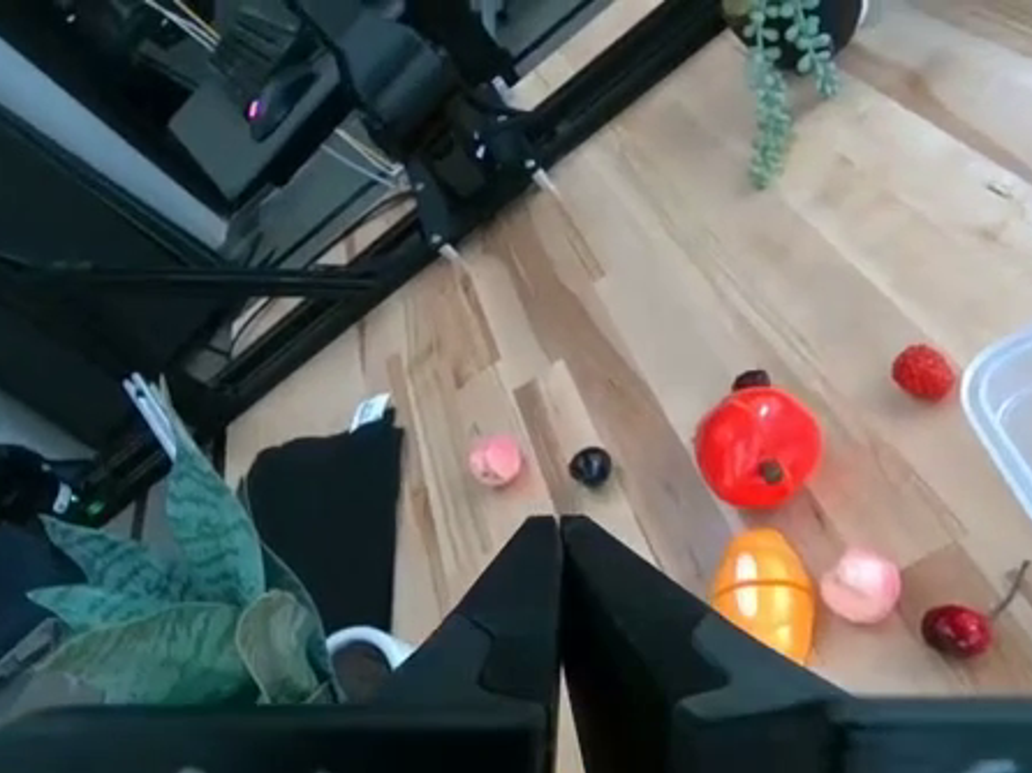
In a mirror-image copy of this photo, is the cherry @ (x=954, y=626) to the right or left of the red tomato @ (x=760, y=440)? left
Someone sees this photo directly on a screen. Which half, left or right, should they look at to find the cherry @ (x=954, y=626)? right
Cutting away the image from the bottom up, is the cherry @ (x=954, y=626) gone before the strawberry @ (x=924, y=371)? yes
